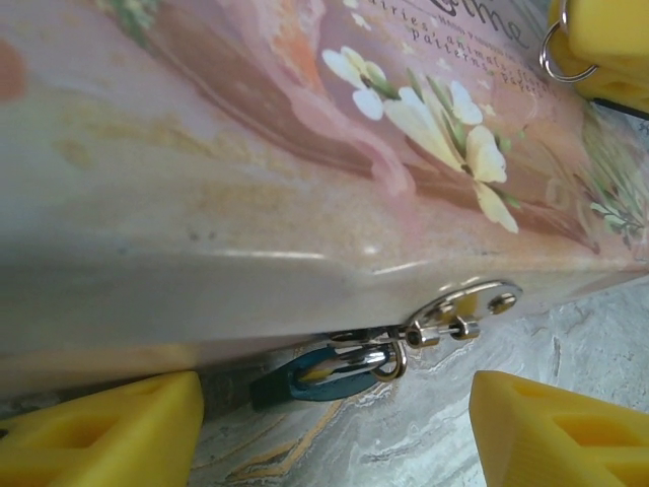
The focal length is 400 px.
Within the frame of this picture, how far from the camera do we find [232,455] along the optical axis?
0.10m

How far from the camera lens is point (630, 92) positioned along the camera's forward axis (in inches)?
4.45

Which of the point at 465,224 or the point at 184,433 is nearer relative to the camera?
the point at 465,224

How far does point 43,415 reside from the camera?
0.07 m

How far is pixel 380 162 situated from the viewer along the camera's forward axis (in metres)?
0.05

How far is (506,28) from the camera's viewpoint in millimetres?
103

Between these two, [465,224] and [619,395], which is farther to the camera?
[619,395]

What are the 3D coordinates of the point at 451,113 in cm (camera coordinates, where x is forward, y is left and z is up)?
(6.5, -2.0, 2.1)

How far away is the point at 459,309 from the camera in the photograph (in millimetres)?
67

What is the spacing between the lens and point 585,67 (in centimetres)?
10.3

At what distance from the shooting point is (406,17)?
0.07 meters

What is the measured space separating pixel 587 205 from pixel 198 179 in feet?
0.26

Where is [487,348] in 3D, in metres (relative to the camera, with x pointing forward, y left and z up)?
(0.180, -0.072, -0.047)

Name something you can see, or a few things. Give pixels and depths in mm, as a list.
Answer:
- pink illustrated tin [254, 152]: 36 mm
- silver hasp [461, 309]: 68 mm
- marble table [426, 406]: 146 mm
- tiny blue padlock [309, 377]: 94 mm

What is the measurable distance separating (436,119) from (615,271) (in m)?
0.05

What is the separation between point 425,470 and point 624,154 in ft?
0.39

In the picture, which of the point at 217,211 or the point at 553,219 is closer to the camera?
the point at 217,211

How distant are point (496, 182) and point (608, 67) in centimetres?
6.8
